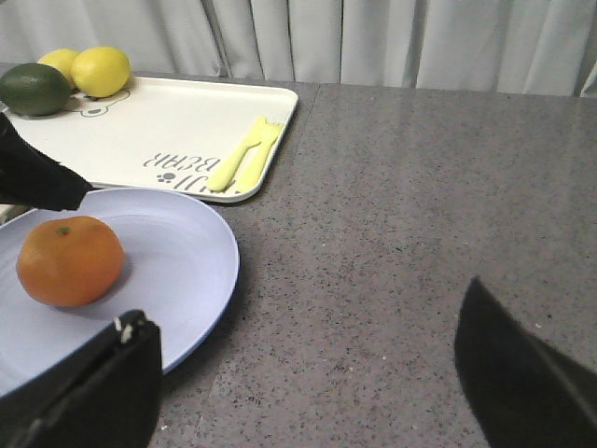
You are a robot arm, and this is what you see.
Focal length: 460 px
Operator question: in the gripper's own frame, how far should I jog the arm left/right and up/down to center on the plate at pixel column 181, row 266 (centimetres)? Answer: In the tool frame, pointing the fingers straight at the plate at pixel column 181, row 266 calls for a shift of 10.3 centimeters to the left and 11.1 centimeters down.
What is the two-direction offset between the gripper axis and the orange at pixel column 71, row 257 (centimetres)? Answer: You'd move 16.6 centimeters to the left and 7.6 centimeters down.
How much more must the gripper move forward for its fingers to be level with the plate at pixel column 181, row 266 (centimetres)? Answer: 25.7 centimeters along the approach axis.
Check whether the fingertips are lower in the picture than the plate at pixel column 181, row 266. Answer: Yes.
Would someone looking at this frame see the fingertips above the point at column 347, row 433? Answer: Yes.
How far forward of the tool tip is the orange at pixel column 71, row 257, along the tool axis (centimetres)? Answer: Approx. 20.2 centimeters.
